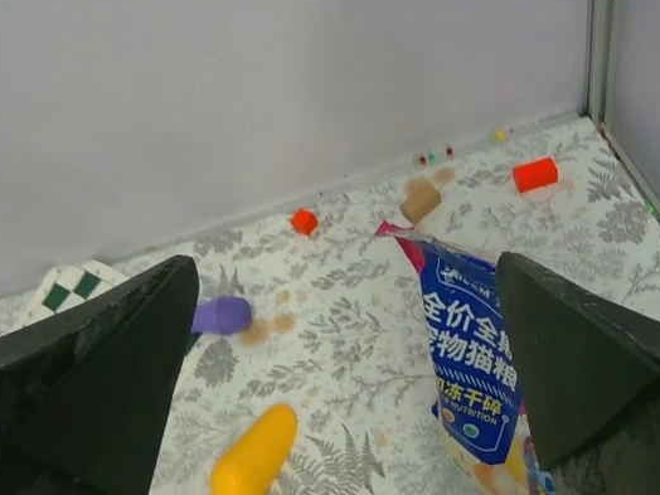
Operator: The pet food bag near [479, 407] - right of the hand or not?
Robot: Yes
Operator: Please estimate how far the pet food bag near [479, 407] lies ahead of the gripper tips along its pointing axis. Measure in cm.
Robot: 5 centimetres from the fingertips.
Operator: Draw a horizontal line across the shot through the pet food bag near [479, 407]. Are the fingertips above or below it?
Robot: The fingertips appear above the pet food bag near [479, 407] in the shot.
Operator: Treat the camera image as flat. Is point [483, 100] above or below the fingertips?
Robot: In the camera image, point [483, 100] is above the fingertips.
